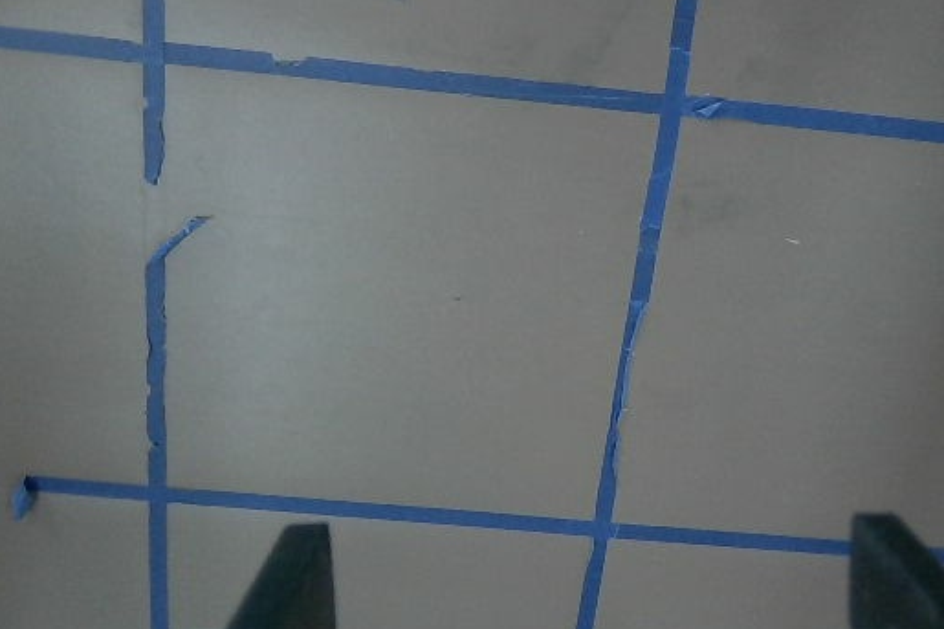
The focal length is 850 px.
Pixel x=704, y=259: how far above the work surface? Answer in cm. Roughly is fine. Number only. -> 0
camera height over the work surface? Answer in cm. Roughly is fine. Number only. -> 40
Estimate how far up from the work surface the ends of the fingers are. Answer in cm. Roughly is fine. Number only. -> 27
